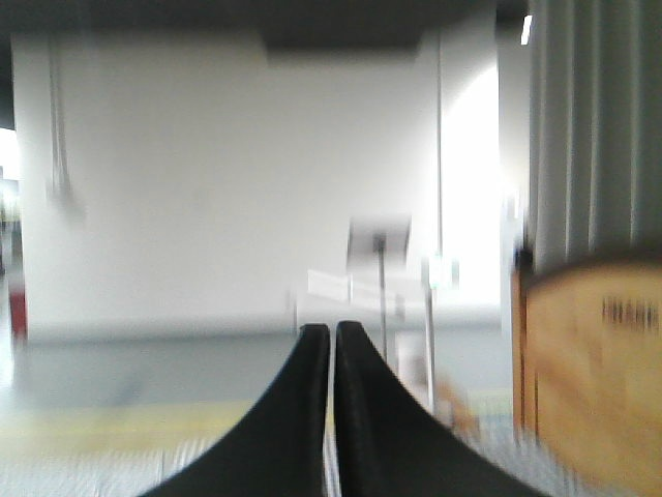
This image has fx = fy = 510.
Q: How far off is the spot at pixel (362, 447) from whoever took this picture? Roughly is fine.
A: 7 centimeters.
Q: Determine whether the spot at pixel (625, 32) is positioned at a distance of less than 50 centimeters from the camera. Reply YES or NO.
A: NO.
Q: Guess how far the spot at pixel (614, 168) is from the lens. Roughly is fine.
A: 122 centimeters.
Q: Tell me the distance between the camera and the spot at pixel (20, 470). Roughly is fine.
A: 127 centimeters.
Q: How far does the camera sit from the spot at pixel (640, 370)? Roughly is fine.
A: 99 centimeters.
